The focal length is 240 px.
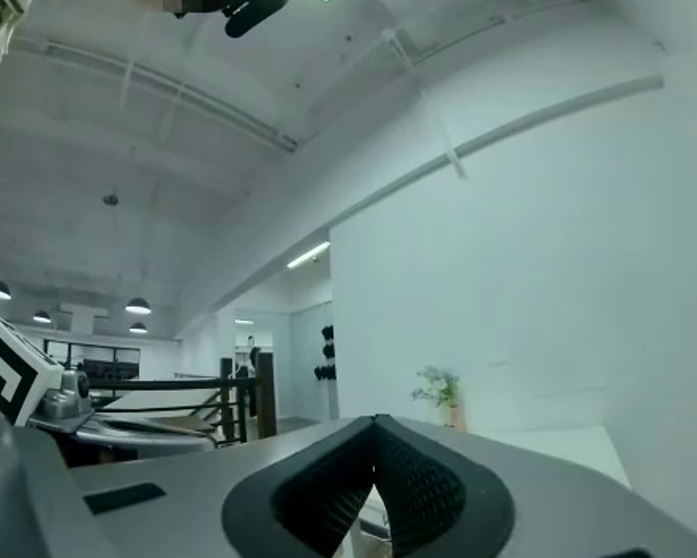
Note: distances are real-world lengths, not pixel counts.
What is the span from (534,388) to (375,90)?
2430 mm

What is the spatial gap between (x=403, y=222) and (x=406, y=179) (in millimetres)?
270

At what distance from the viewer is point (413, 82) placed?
4.794 feet

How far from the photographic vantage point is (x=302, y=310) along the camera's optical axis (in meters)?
5.056

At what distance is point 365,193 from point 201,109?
6.063ft

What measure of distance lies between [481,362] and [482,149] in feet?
3.500

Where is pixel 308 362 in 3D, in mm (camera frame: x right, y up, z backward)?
(-811, -1664, -4591)

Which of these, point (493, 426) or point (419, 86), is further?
point (419, 86)

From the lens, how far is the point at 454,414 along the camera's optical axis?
0.837 metres

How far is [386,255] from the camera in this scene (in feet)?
4.538

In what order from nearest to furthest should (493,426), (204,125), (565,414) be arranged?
(565,414)
(493,426)
(204,125)

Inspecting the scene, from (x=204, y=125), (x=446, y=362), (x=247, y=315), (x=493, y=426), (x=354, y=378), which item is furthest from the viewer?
(x=247, y=315)

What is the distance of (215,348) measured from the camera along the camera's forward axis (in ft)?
14.693

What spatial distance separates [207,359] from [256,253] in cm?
356.8

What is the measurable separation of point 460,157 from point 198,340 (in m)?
6.450

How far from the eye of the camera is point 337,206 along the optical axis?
1.743m

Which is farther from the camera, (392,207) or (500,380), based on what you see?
(392,207)

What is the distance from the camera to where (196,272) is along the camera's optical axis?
5338mm

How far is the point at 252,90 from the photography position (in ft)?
6.022

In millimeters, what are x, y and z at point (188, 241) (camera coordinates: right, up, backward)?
(-3197, 798, -4396)

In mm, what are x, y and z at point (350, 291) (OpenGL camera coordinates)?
(9, -81, -1542)

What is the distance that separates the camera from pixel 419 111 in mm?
1361

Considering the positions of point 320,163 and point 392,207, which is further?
point 320,163
